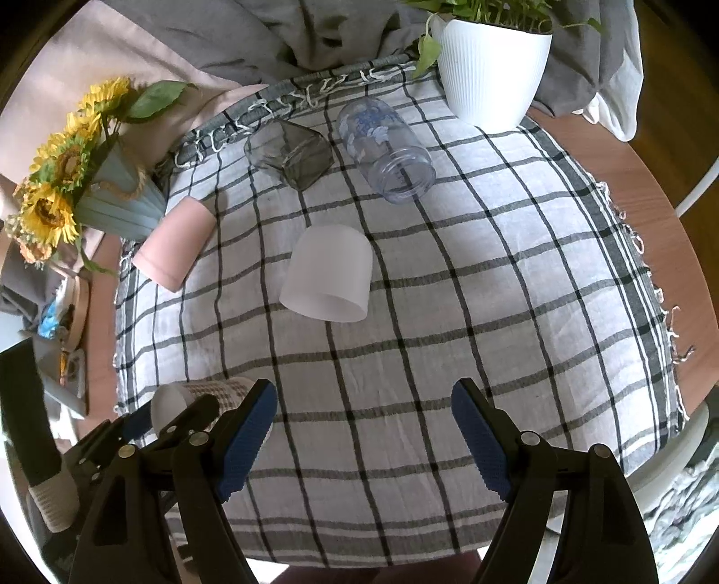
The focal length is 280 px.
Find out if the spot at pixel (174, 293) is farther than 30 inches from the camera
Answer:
no
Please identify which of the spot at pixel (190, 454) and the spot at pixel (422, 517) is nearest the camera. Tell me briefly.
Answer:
The spot at pixel (190, 454) is nearer.
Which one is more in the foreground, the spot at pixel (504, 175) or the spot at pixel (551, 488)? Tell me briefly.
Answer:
The spot at pixel (551, 488) sits closer.
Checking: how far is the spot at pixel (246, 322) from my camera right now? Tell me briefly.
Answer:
10.3 inches from the camera.
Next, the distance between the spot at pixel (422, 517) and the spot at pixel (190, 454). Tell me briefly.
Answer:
Roughly 8.0 inches in a straight line.
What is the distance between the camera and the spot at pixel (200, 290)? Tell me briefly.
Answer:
It's roughly 11.3 inches from the lens.
